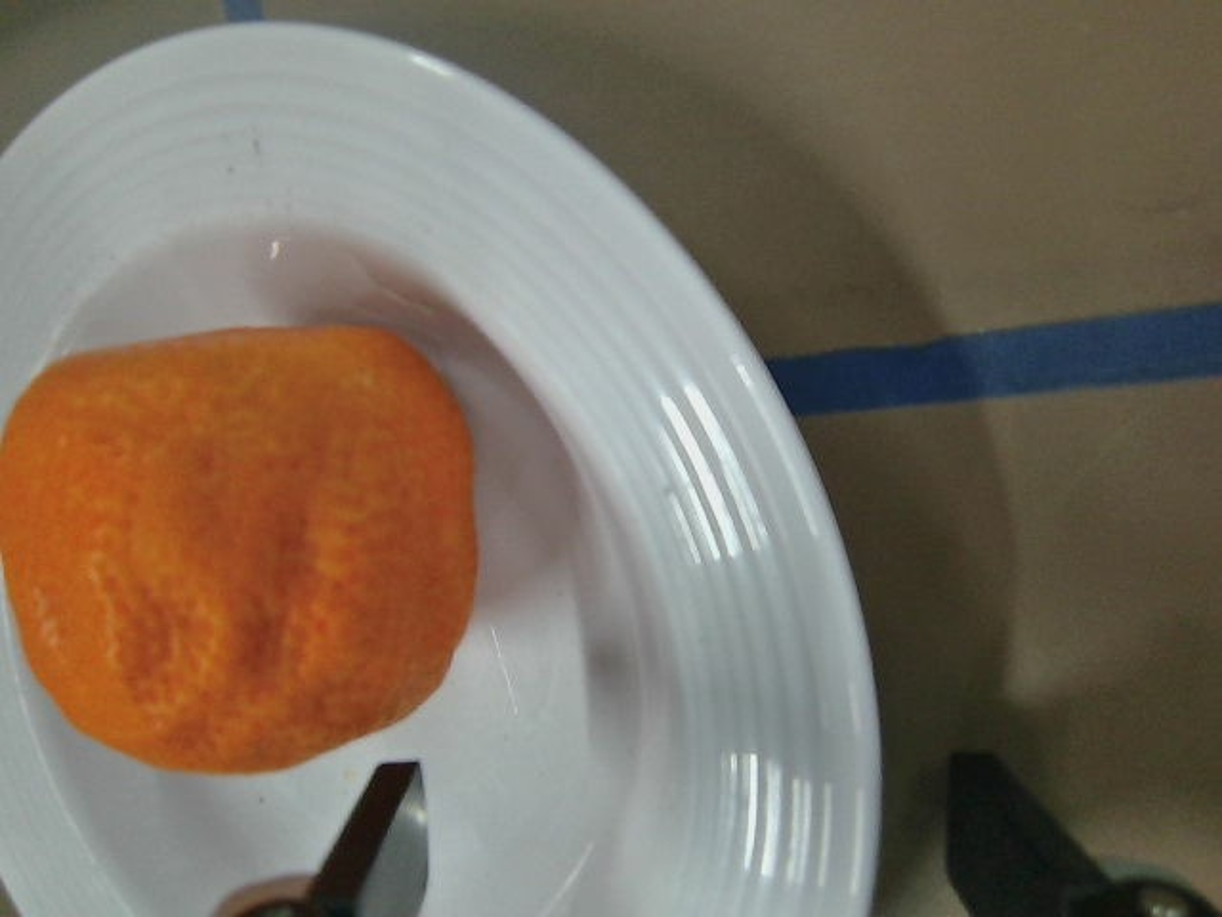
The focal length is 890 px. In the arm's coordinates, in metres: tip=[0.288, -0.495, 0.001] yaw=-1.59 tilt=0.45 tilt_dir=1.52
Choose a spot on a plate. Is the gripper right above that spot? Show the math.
Plate: at (646, 736)
Where the gripper would land: (680, 778)
Error right in the picture ≈ -0.002 m
Error up in the picture ≈ 0.011 m
Picture right, in the arm's axes = (cos(yaw), sin(yaw)) = (cos(-1.59), sin(-1.59)) = (-0.019, -1.000)
Picture up, in the arm's axes = (-sin(yaw), cos(yaw)) = (1.000, -0.019)
Move = error right × picture right + error up × picture up = -0.002 × (-0.019, -1.000) + 0.011 × (1.000, -0.019) = (0.011, 0.002) m
Goal = tip + move = (0.288, -0.495) + (0.011, 0.002) = (0.299, -0.493) m
Length of the move = √(0.011² + 0.002²) = 0.011 m
Lined up (within 0.02 m)? 0.011 < 0.02, so yes
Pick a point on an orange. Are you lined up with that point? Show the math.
Orange: at (239, 514)
Where the gripper would land: (680, 778)
Error right in the picture ≈ -0.038 m
Error up in the picture ≈ 0.055 m
Picture right, in the arm's axes = (cos(yaw), sin(yaw)) = (cos(-1.59), sin(-1.59)) = (-0.019, -1.000)
Picture up, in the arm's axes = (-sin(yaw), cos(yaw)) = (1.000, -0.019)
Move = error right × picture right + error up × picture up = -0.038 × (-0.019, -1.000) + 0.055 × (1.000, -0.019) = (0.056, 0.037) m
Goal = tip + move = (0.288, -0.495) + (0.056, 0.037) = (0.344, -0.458) m
Length of the move = √(0.056² + 0.037²) = 0.067 m
Lined up (within 0.02 m)? 0.067 ≥ 0.02, so no
